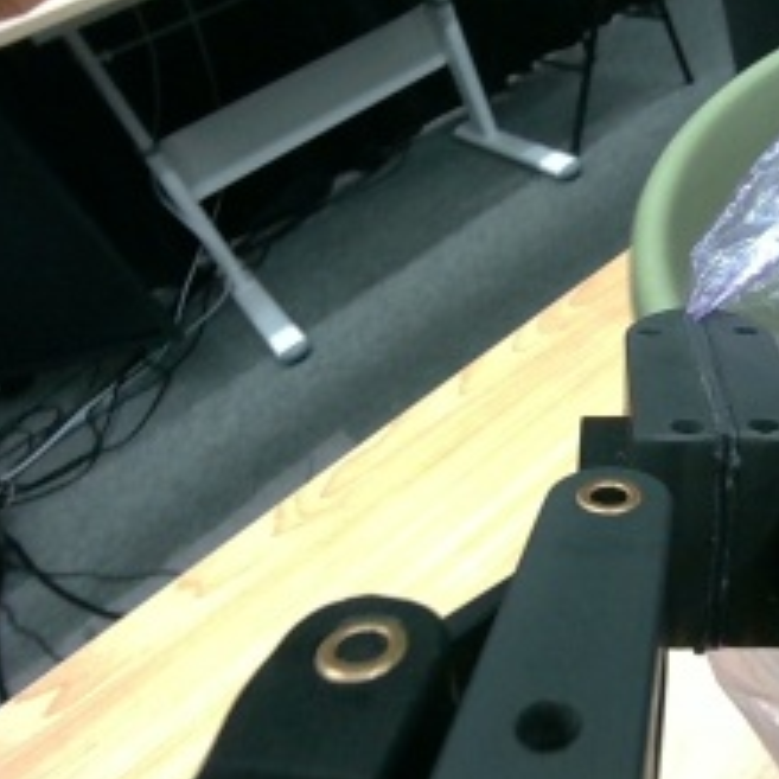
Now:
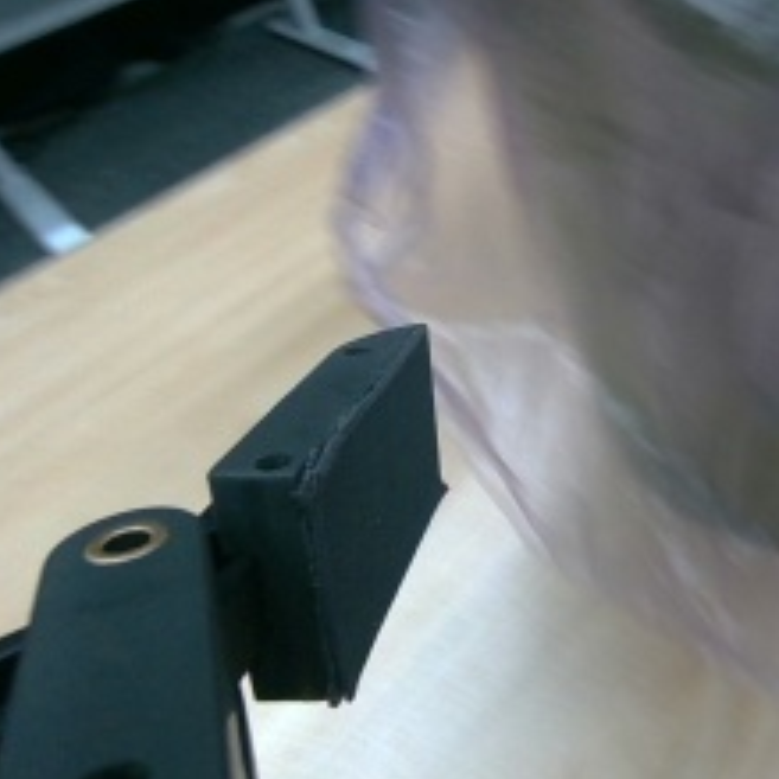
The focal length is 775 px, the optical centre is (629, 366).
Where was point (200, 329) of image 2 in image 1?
[439, 560]
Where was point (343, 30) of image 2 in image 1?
[519, 132]
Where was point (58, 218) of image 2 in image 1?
[282, 321]
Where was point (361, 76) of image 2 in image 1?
[536, 176]
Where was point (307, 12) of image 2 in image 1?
[487, 117]
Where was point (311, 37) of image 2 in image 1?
[490, 140]
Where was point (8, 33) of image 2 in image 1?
[248, 163]
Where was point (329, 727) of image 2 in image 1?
out of view
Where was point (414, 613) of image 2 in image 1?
out of view
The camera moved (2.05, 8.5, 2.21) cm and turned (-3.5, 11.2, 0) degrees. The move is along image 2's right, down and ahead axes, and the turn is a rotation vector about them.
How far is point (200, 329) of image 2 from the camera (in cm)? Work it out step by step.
In image 1: (439, 560)
Lens distortion: small
Without the rotation = (439, 560) rotated by (3.5, -11.2, 0) degrees = (272, 522)
Disparity in y = 522 - 329 = 193 px
Pixels from centre = 522 - 366 = 156 px
Depth = (focal length * move down - pixels from centre * move ahead) / disparity = (775 * 8.5 - 156 * 2.21) / 193 = (6587.5 - 344.76) / 193 = 6242.74 / 193 = 32.3 cm
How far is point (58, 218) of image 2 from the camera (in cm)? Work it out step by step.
In image 1: (282, 321)
Lens distortion: small
Without the rotation = (282, 321) rotated by (3.5, -11.2, 0) degrees = (77, 265)
Disparity in y = 265 - 218 = 47 px
Pixels from centre = 265 - 366 = -101 px
Depth = (focal length * move down - pixels from centre * move ahead) / disparity = (775 * 8.5 - (-101) * 2.21) / 47 = (6587.5 - (-223.21)) / 47 = 6810.71 / 47 = 144.9 cm
